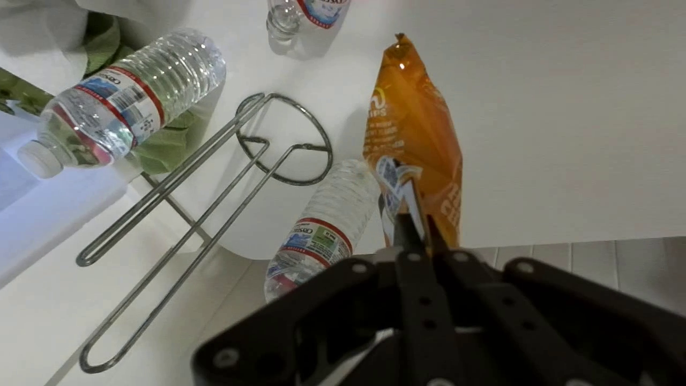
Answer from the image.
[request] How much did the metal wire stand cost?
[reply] Can't tell from the photo.
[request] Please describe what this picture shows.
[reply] A black gripper has an orange bag at its tip above a white surface, with clear plastic bottles and a metal wire stand nearby.
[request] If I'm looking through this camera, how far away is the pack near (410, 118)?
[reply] 165 mm
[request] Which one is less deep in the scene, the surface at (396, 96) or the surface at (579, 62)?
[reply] the surface at (396, 96)
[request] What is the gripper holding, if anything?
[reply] The gripper appears to be holding an orange bag.
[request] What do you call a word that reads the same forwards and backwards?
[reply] A word that reads the same in both directions is called a palindrome.
